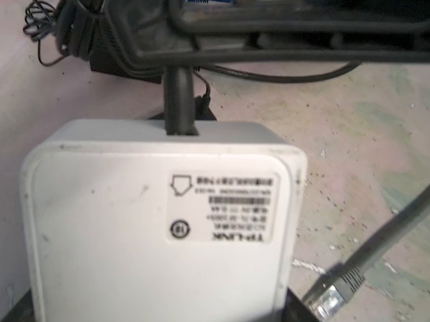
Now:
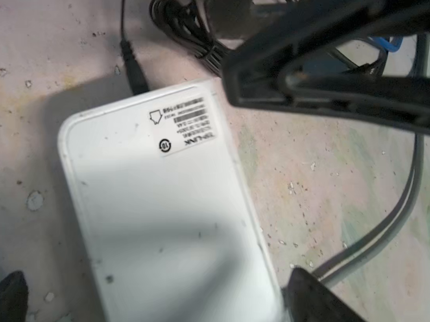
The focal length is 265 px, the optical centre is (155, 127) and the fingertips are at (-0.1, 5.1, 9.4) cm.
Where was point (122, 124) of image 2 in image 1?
[124, 179]
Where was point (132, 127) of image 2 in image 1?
[137, 189]
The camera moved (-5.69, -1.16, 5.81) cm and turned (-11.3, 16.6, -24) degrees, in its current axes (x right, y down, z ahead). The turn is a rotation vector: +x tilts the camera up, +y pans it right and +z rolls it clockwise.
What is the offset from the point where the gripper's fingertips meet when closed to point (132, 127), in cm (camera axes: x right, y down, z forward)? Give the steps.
Match in image 1: (137, 189)
Lens distortion: small
Without the rotation = (137, 189) rotated by (11.3, -16.6, 24) degrees = (45, 110)
Parallax in x = 45 − 132 = -87 px
Pixels from centre = 45 − 155 = -110 px
Depth = (focal length × move right − pixels from centre × move ahead) ÷ parallax = (265 × (-5.69) − (-110) × 5.81) ÷ (-87) = (-1507.85 − (-639.1)) ÷ (-87) = -868.75 ÷ (-87) = 10.0 cm
Right of the camera = (x − centre x) × depth ÷ focal length = (132 − 155) × 10.0 ÷ 265 = -0.9 cm
Down from the camera = (y − centre y) × depth ÷ focal length = (127 − 127) × 10.0 ÷ 265 = 0.0 cm
Offset = (right, down, depth) − fingertips = (-0.9, 0.0, 10.0) − (-0.1, 5.1, 9.4) = (-0.8, -5.1, 0.6) cm
Between the fingers? no
